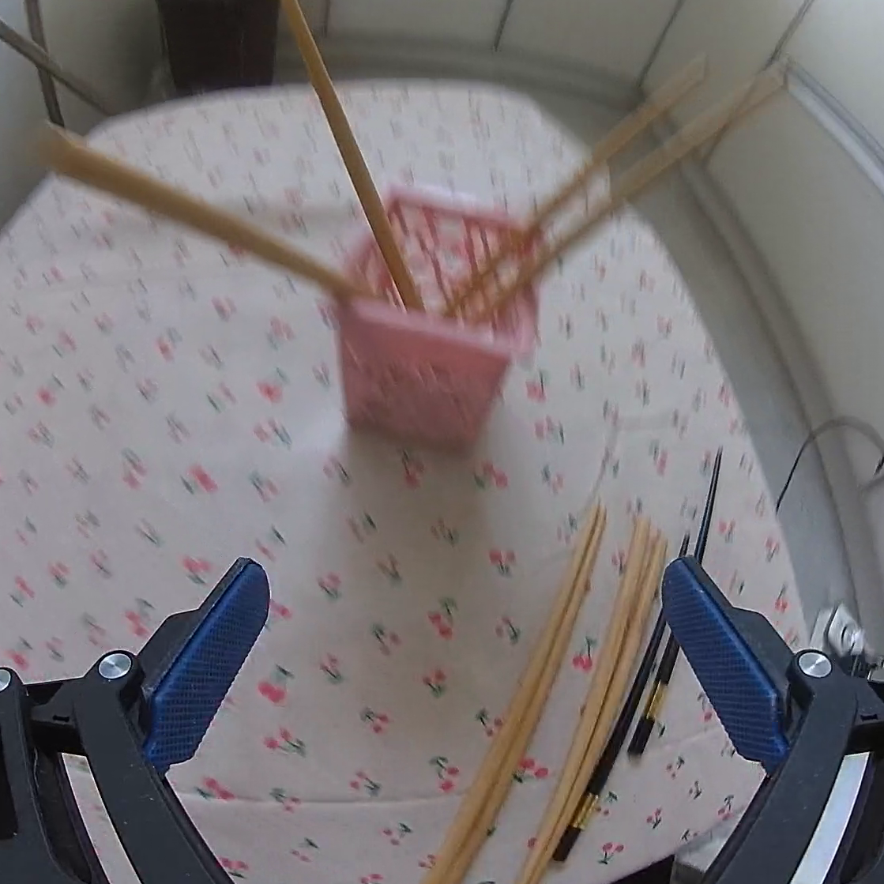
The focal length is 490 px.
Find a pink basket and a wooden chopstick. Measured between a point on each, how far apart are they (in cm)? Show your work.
Pink basket: at (422, 378), depth ≈ 20.0 cm
Wooden chopstick: at (317, 71), depth ≈ 13.2 cm
Difference in the image plane ≈ 11.1 cm
Depth difference = 20.0 − 13.2 = 6.8 cm
Total distance = √(difference in the image plane² + depth difference²) = √(11.1² + 6.8²) = 13.0 cm
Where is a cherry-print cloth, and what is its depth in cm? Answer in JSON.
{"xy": [128, 414], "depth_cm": 22.4}
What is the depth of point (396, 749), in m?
0.188
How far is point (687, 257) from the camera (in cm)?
82.4
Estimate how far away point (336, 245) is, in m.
0.302
